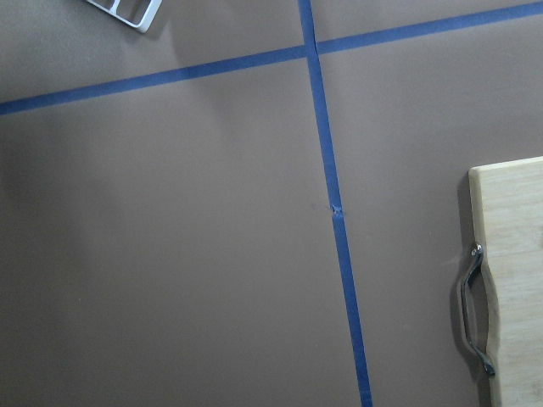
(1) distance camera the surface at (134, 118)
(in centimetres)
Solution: 33
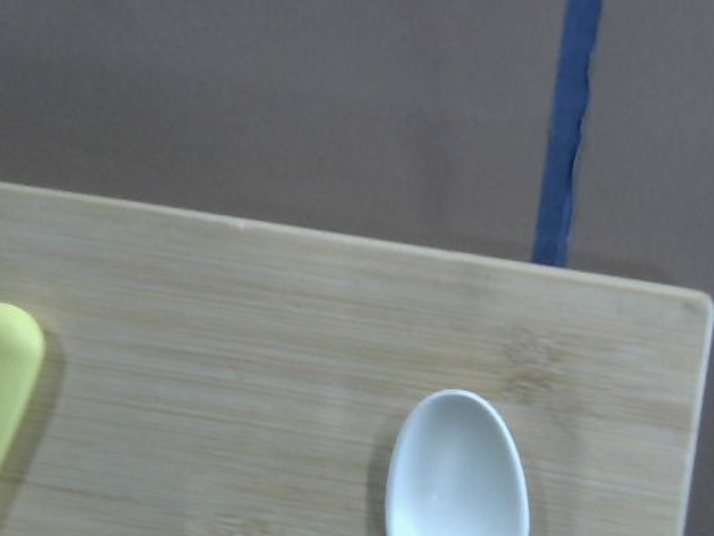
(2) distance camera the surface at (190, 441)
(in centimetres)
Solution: 18
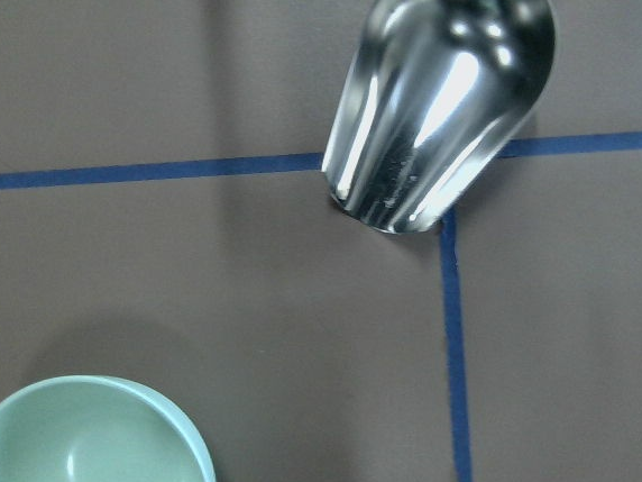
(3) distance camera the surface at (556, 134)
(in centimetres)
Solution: 30
